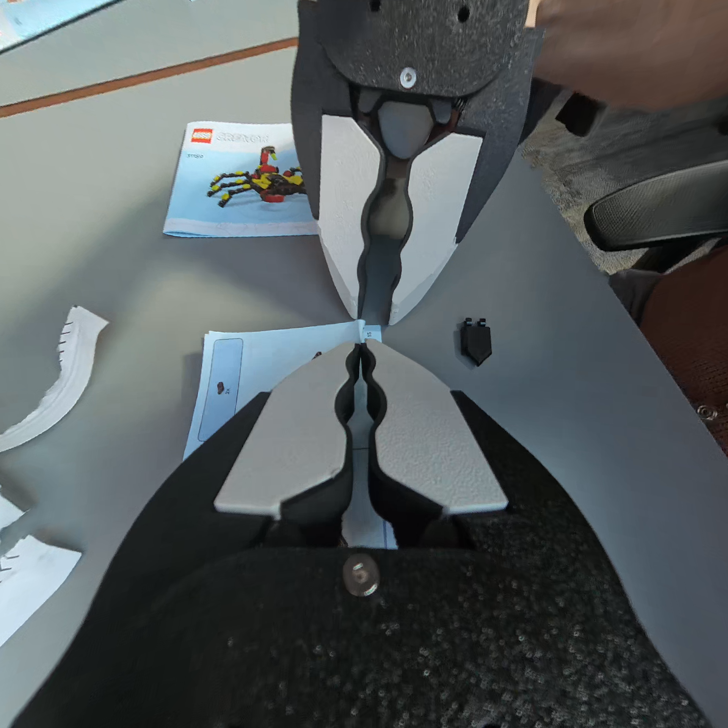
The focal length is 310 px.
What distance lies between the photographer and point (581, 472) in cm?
15.9

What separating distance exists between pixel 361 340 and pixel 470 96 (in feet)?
0.386

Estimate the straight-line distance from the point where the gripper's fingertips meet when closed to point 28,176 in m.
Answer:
0.289

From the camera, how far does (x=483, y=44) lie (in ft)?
0.351

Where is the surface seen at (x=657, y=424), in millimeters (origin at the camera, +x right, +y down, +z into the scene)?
(159, 33, 165)

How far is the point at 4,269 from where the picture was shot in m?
0.201

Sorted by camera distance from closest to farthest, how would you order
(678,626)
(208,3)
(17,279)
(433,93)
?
(433,93) < (678,626) < (17,279) < (208,3)

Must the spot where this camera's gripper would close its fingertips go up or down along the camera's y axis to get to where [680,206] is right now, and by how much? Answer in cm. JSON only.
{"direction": "up", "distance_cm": 16.6}

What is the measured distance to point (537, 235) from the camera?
0.204m

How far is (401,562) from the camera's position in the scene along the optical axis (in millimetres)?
51

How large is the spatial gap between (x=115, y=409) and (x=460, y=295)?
213 mm

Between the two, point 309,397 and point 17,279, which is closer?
point 309,397

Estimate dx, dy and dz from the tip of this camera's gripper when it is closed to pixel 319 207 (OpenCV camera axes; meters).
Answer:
(-0.021, -0.065, 0.002)

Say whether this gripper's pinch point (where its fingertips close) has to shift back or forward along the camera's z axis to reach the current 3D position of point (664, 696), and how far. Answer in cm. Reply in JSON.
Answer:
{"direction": "back", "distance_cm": 10.2}

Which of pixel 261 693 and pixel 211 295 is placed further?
pixel 211 295

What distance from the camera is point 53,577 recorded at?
146 mm

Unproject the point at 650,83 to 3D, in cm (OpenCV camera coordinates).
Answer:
(18.1, -17.7, 19.3)

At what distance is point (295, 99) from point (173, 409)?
163 millimetres

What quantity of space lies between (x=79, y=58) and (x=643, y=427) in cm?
50.2

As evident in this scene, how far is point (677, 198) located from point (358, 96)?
1.385 ft

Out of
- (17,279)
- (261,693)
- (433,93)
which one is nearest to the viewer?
(261,693)

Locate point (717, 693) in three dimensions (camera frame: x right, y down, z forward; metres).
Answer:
(0.151, 0.141, 0.130)

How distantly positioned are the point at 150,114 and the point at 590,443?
0.385 metres

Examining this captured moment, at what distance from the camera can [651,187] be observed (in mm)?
352

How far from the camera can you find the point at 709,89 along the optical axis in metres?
0.198

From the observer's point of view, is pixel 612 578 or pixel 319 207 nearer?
pixel 612 578

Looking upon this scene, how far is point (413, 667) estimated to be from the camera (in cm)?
4.0
